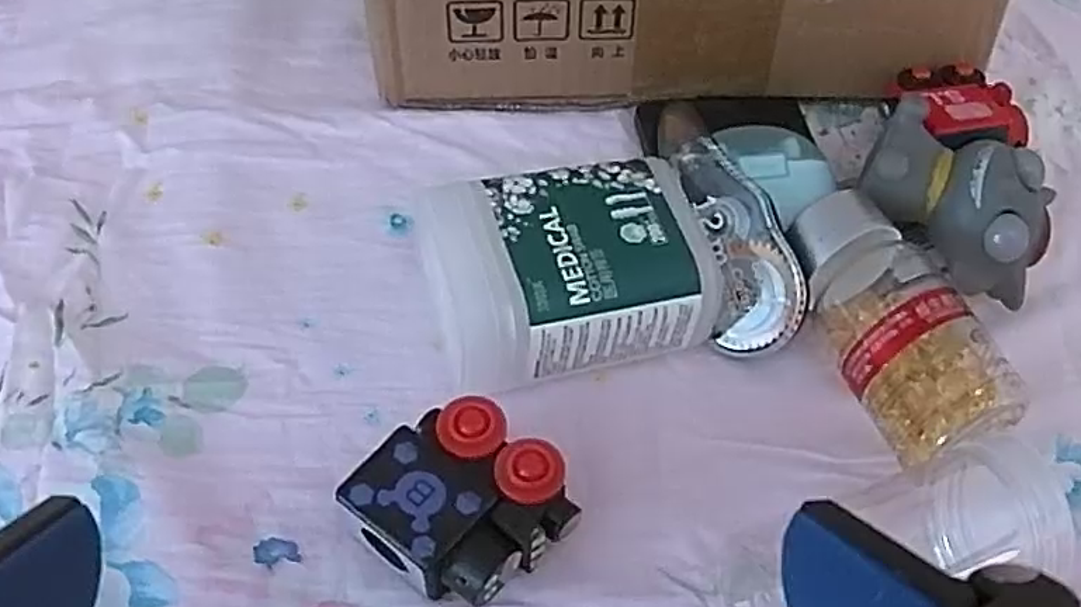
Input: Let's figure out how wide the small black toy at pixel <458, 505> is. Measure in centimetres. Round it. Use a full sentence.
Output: The physical width of the small black toy at pixel <458, 505> comes out to 5 centimetres.
